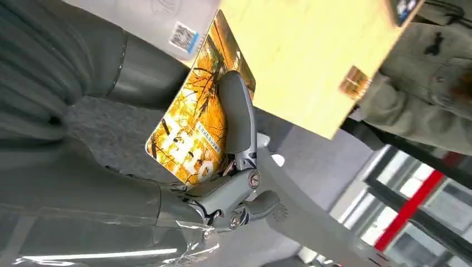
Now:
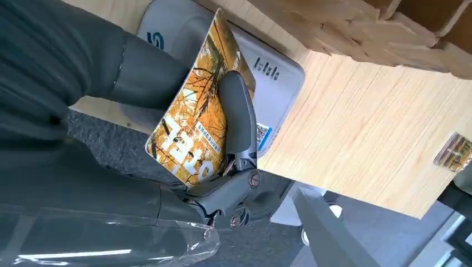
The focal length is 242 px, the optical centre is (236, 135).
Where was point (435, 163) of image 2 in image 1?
[339, 90]
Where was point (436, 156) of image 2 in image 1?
[340, 83]
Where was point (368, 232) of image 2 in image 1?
[305, 178]
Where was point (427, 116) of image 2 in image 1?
[330, 47]
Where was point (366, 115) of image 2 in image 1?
[281, 40]
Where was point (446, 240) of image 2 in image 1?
[364, 180]
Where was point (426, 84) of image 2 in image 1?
[327, 18]
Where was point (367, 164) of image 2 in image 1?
[284, 85]
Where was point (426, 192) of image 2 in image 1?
[333, 116]
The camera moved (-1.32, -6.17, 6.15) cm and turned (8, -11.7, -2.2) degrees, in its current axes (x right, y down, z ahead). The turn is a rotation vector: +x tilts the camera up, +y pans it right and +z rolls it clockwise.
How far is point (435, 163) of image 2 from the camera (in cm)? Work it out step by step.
In image 1: (339, 90)
Lens distortion: small
Without the rotation = (339, 90) rotated by (-8, 11.7, 2.2) degrees = (403, 127)
Parallax in y = 127 - 163 = -36 px
Pixels from centre = 127 - 135 = -8 px
Depth = (focal length * move down - pixels from centre * move ahead) / parallax = (242 * (-6.17) - (-8) * 6.15) / (-36) = (-1493.14 - (-49.2)) / (-36) = -1443.94 / (-36) = 40.1 cm
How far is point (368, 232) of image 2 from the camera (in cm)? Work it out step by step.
In image 1: (305, 178)
Lens distortion: small
Without the rotation = (305, 178) rotated by (-8, 11.7, 2.2) degrees = (364, 224)
Parallax in y = 224 - 232 = -8 px, too small to triangulate
Depth by eye: about 200.1 cm
